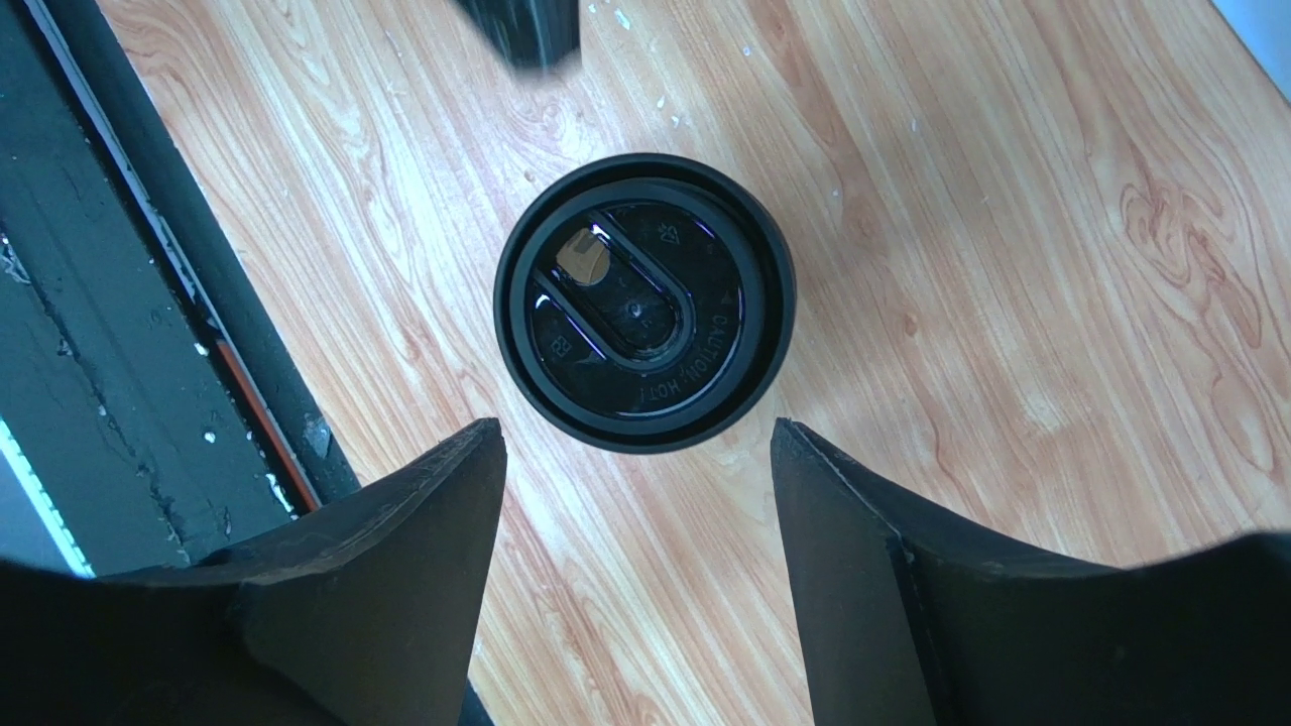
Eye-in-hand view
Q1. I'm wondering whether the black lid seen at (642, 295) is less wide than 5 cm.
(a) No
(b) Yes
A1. (a)

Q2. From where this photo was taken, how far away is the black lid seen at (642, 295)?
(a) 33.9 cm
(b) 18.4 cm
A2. (b)

